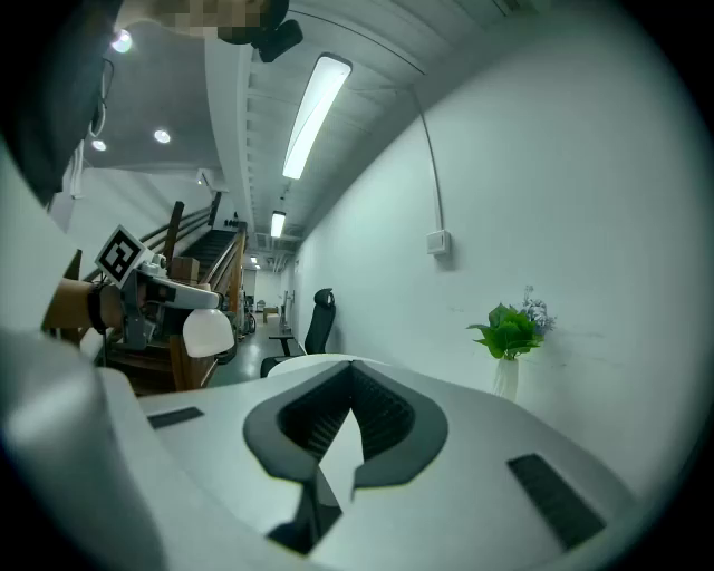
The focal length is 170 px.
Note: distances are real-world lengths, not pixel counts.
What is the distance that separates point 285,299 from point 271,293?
39.5 cm

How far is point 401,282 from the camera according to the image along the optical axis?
854 mm

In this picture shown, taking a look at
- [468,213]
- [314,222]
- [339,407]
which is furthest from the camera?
[314,222]

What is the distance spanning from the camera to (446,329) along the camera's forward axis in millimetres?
601

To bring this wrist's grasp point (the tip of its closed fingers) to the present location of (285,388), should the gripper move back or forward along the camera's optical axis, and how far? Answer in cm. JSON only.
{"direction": "back", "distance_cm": 3.5}

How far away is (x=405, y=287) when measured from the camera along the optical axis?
2.694ft

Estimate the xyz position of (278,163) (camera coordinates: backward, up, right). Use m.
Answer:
(-1.661, 1.431, -0.929)

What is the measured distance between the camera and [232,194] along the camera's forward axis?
1891 mm

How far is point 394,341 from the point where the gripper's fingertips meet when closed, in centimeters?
82.3

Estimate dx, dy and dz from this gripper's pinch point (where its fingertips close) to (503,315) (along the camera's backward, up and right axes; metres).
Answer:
(-0.236, -0.027, 0.378)

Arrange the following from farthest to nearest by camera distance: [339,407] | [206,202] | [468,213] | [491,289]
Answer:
[206,202] > [468,213] > [491,289] > [339,407]

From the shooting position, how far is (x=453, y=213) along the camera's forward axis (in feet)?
1.959

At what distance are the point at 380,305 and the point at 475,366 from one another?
23.69 inches

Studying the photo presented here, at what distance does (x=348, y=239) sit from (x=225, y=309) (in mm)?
2631

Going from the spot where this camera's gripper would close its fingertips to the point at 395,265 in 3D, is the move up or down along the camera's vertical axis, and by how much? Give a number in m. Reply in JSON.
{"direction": "up", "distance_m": 0.147}

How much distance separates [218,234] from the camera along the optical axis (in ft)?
12.212

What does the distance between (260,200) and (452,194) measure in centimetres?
291.8

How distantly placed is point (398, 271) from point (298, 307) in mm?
3029

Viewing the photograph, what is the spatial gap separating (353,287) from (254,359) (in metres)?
2.210

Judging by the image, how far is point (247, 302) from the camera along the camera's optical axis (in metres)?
3.585

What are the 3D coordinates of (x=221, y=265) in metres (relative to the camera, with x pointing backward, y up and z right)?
(-1.846, 0.225, -1.748)

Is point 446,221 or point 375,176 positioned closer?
point 446,221

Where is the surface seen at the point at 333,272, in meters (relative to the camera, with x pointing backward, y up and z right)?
(-1.747, 0.111, -0.244)

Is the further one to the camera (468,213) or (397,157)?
(397,157)

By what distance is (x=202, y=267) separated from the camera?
3191mm

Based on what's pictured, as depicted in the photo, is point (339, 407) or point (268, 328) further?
point (268, 328)

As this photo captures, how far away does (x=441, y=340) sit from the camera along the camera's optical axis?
0.616 metres
